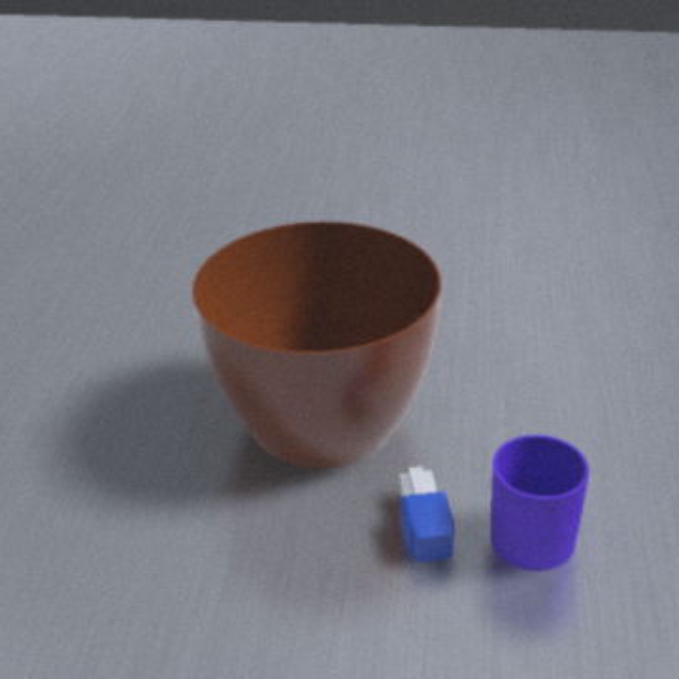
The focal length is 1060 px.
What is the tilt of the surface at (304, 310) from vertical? 17 deg
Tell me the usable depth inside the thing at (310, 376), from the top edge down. 6.4 cm
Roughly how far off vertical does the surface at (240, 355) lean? 2 deg
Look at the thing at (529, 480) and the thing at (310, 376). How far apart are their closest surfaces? 4.2 cm
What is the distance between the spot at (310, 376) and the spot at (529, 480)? 8.7 cm
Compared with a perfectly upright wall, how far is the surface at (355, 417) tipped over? 14 deg
